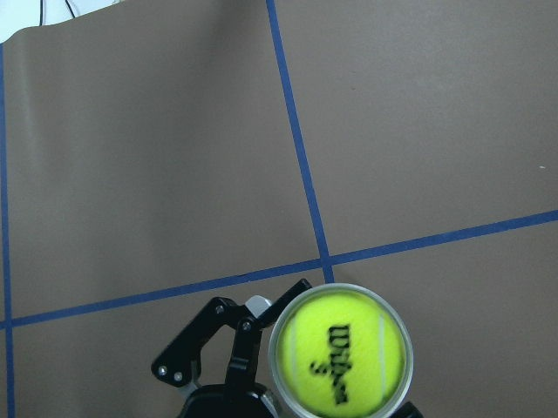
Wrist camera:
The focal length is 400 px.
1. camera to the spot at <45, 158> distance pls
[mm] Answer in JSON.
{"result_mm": 530}
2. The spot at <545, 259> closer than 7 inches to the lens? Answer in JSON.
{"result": false}
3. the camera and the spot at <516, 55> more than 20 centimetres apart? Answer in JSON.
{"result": true}
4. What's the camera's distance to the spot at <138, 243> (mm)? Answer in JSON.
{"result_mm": 481}
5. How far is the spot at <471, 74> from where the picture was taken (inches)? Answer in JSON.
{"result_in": 17.2}
